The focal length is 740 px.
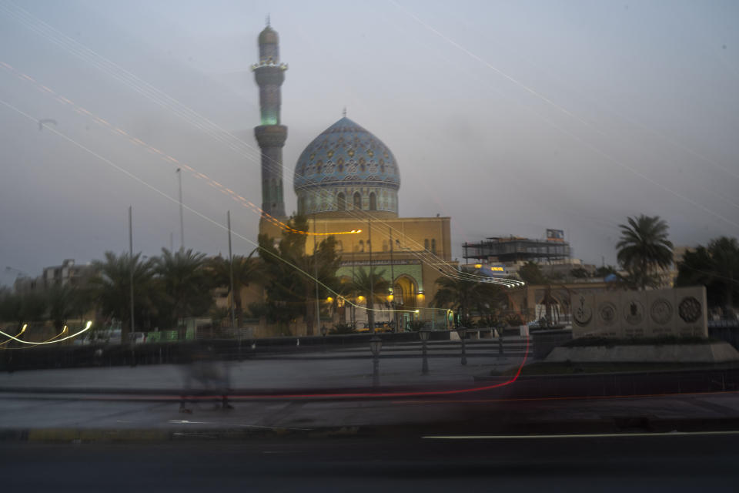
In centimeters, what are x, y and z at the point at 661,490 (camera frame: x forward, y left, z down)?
(500, -197, 164)

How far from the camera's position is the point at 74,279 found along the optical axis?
36969mm

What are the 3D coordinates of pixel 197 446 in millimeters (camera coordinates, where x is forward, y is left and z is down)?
(7582, 1762, 2046)

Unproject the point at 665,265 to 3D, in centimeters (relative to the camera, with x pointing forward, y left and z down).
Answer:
(3828, -1531, 98)

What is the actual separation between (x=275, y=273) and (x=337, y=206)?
681 inches

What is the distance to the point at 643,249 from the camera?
123 ft

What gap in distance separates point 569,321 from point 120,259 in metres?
32.3

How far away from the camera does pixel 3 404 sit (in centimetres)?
1143

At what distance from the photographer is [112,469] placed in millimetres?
6348

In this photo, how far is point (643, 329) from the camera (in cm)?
1411

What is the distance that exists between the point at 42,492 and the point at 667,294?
1174 centimetres

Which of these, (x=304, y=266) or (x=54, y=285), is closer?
(x=54, y=285)

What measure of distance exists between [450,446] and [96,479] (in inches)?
123

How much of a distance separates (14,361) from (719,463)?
18.8 m

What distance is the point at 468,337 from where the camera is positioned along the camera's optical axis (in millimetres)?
33875

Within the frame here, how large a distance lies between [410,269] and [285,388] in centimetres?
3750

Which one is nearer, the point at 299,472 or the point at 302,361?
the point at 299,472

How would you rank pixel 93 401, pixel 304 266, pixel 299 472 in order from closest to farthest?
pixel 299 472
pixel 93 401
pixel 304 266

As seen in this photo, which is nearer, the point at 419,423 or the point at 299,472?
the point at 299,472

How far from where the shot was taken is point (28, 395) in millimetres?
12938

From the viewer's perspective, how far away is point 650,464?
5.84 meters

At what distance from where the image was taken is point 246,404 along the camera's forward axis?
418 inches

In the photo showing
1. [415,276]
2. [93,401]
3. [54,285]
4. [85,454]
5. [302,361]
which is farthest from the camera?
[415,276]
